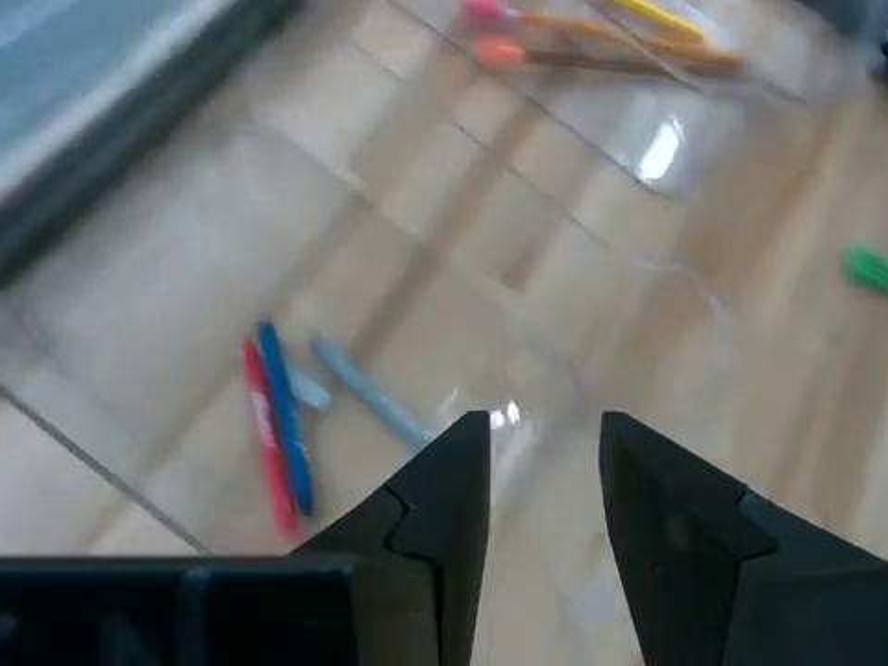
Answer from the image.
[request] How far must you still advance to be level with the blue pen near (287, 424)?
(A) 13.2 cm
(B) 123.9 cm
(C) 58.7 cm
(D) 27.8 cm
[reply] (A)
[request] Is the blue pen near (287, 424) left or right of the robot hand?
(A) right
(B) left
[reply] (B)
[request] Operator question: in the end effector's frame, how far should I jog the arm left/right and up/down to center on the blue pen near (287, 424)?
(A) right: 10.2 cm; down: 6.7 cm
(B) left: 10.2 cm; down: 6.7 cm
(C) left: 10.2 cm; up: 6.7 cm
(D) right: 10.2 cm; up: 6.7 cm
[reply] (B)
